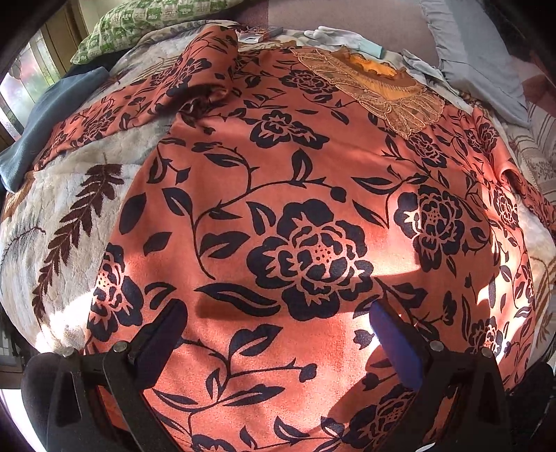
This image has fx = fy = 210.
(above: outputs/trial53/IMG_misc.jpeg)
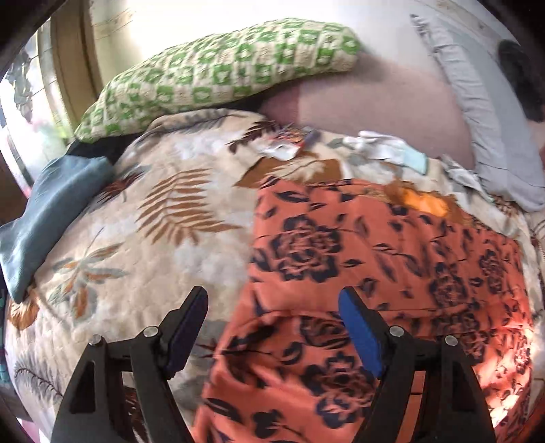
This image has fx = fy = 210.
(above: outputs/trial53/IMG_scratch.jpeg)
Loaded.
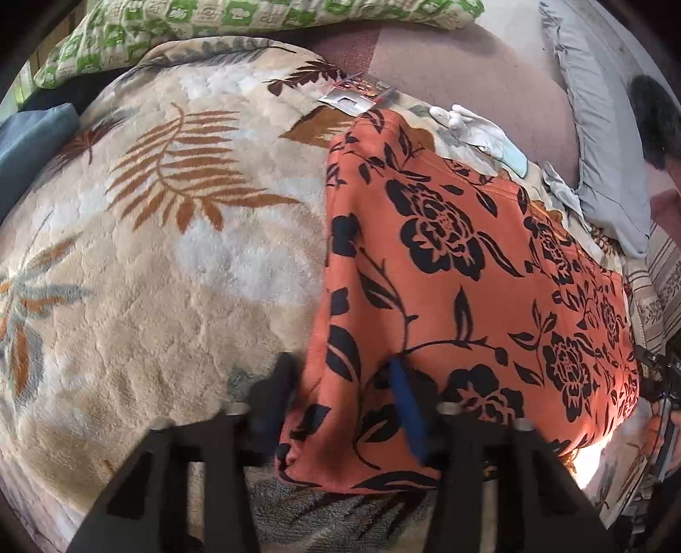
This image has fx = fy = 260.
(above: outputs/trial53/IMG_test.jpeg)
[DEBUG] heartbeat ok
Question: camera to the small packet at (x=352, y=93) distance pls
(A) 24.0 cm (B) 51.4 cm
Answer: A

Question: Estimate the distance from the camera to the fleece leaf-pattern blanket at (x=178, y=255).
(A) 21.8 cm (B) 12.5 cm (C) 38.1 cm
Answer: B

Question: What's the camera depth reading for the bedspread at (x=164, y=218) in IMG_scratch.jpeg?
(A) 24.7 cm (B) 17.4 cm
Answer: A

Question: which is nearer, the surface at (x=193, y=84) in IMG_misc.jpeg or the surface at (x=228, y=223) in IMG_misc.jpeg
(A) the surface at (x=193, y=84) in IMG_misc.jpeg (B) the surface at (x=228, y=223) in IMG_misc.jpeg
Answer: B

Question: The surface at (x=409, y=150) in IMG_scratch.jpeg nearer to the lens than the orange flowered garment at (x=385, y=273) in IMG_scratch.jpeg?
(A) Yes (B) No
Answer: B

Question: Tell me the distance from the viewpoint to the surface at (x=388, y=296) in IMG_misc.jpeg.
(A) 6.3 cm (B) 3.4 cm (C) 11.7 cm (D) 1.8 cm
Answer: C

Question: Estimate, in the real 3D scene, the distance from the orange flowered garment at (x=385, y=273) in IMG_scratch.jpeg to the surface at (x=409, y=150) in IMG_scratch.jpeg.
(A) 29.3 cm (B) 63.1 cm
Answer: A

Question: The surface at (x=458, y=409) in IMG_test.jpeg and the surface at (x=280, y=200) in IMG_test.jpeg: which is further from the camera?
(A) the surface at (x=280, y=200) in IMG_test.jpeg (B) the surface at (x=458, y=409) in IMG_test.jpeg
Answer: A

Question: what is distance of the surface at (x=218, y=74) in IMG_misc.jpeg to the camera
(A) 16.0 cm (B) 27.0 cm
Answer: A

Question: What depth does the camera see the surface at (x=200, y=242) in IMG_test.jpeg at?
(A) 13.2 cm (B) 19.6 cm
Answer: A

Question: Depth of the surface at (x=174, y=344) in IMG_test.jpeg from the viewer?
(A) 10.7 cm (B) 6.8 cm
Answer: A

